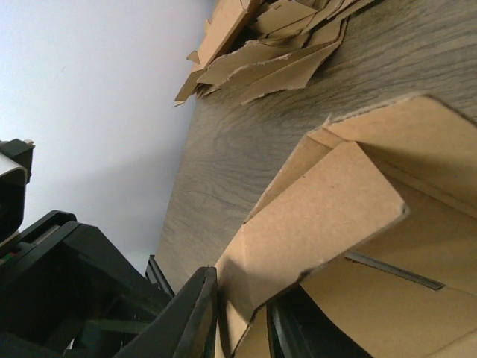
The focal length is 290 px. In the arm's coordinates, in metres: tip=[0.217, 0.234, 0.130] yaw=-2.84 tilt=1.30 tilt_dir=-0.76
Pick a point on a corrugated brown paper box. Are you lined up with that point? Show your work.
Corrugated brown paper box: pixel (378, 183)
Where the gripper would land if lowered vertically: (241, 284)
Gap right in the picture ≈ 0.055 m
Gap up in the picture ≈ 0.010 m
Picture right, in the arm's axes = (cos(yaw), sin(yaw)) = (cos(-2.84), sin(-2.84)) = (-0.955, -0.297)
Picture up, in the arm's axes = (-sin(yaw), cos(yaw)) = (0.297, -0.955)
Move = gap right * picture right + gap up * picture up = 0.055 * (-0.955, -0.297) + 0.010 * (0.297, -0.955) = (-0.050, -0.026) m
New position = tip + move = (0.217, 0.234) + (-0.050, -0.026) = (0.167, 0.208) m
Length of the move = sqrt((-0.050)^2 + (-0.026)^2) = 0.056 m
Lined up (within 0.02 m)? 0.056 >= 0.02, so no
